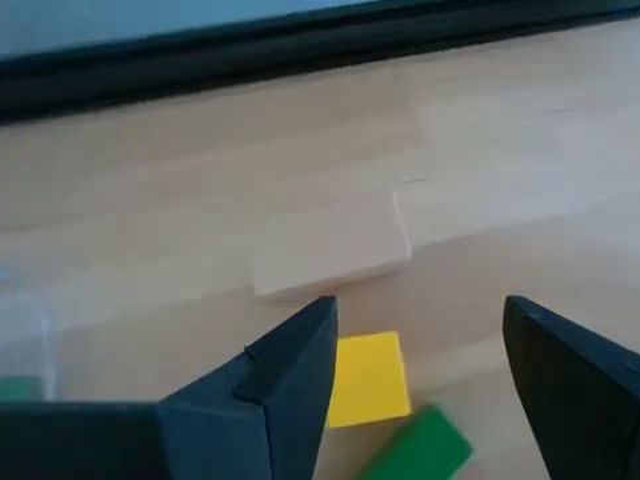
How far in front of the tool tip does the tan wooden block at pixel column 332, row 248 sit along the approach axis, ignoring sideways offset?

about 0.060 meters

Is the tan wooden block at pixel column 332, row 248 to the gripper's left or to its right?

left

